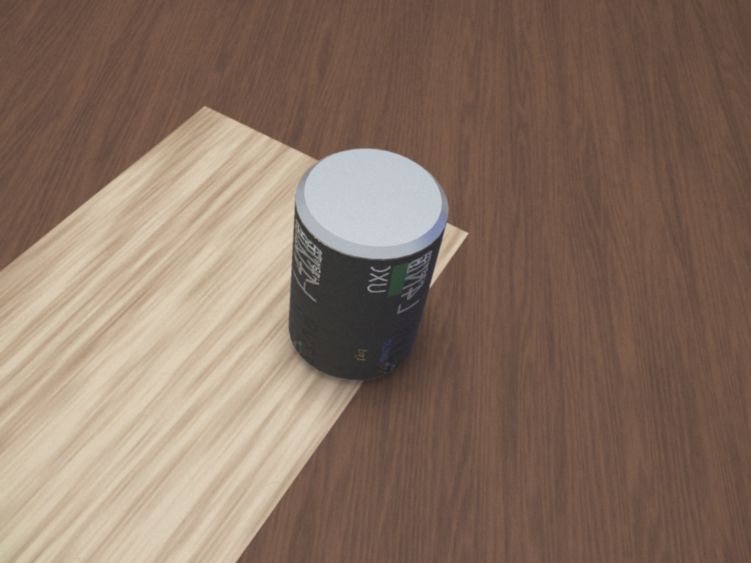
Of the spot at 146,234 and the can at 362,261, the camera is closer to the can at 362,261.
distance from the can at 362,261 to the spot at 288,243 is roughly 149 mm
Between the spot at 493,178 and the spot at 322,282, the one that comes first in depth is the spot at 322,282.
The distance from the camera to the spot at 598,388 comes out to 459 mm.
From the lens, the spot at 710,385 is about 470 mm away.
